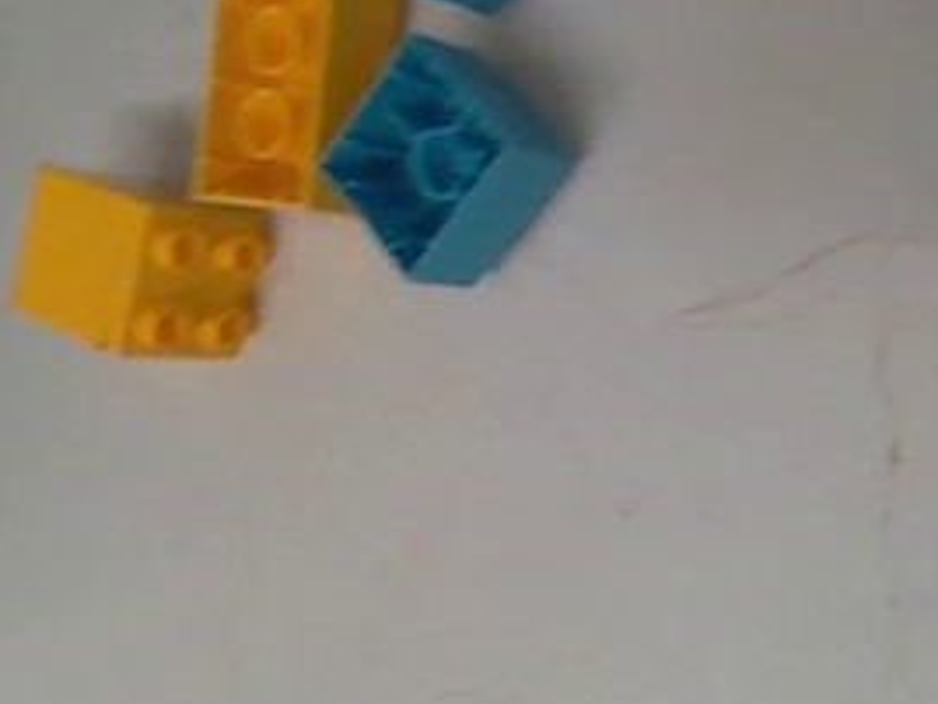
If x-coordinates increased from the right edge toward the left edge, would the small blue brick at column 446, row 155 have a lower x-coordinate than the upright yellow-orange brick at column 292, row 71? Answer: Yes.
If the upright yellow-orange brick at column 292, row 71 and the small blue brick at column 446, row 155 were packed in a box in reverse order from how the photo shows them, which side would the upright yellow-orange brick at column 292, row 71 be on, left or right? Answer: Right.
